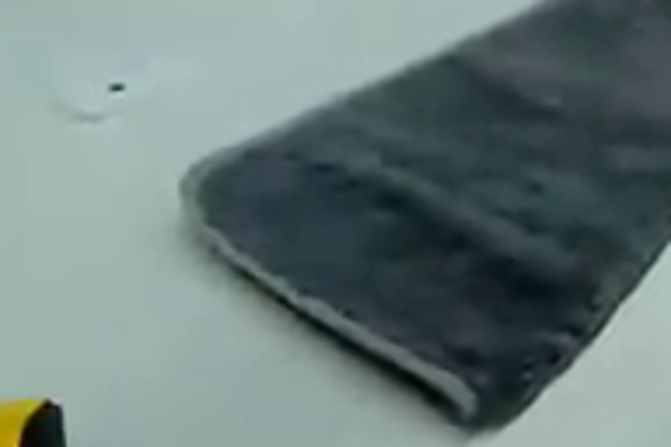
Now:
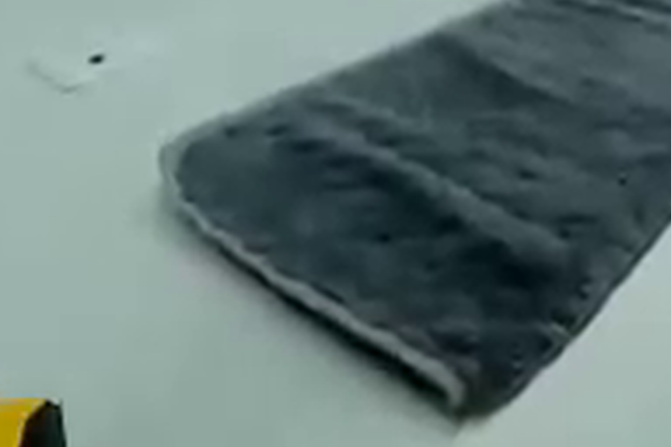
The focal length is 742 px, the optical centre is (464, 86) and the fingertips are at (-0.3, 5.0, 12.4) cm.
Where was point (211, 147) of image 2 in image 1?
[232, 171]
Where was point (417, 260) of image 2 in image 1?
[430, 277]
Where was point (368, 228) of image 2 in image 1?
[382, 247]
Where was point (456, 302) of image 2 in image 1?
[467, 316]
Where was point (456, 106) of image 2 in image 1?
[466, 125]
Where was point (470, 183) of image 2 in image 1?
[481, 200]
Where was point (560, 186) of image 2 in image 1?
[569, 201]
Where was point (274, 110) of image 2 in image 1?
[292, 133]
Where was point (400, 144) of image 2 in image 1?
[413, 165]
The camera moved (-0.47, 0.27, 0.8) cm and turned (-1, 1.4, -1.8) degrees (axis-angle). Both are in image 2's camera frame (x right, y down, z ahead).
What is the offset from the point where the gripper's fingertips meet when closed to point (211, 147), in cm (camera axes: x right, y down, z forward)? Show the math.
Same point in image 1: (232, 171)
Lens distortion: small
With the camera's turn undone = (232, 171) rotated by (1, -1.4, 1.8) degrees = (210, 151)
Shift in y = 151 − 147 = 4 px, too small to triangulate
Depth by eye ≈ 29.6 cm
Right of the camera ≈ -10.6 cm
Down from the camera ≈ 2.5 cm
From the fingertips = (right, down, depth) − fingertips = (-10.6, 2.5, 29.6) − (-0.3, 5.0, 12.4) = (-10.3, -2.5, 17.2) cm
Would the fingertips close on that exact spot? no
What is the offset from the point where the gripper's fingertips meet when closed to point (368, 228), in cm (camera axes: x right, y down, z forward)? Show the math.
Same point in image 1: (382, 247)
Lens distortion: small
With the camera's turn undone = (382, 247) rotated by (1, -1.4, 1.8) degrees = (359, 231)
Shift in x = 359 − 368 = -9 px, too small to triangulate
Depth by eye ≈ 26.4 cm
Right of the camera = (x − centre x) × depth / focal length = (368 − 464) × 26.4 / 742 = -3.4 cm
Down from the camera = (y − centre y) × depth / focal length = (228 − 86) × 26.4 / 742 = 5.1 cm
From the fingertips = (right, down, depth) − fingertips = (-3.4, 5.1, 26.4) − (-0.3, 5.0, 12.4) = (-3.1, 0.1, 14.0) cm
Would the fingertips close on that exact spot? no
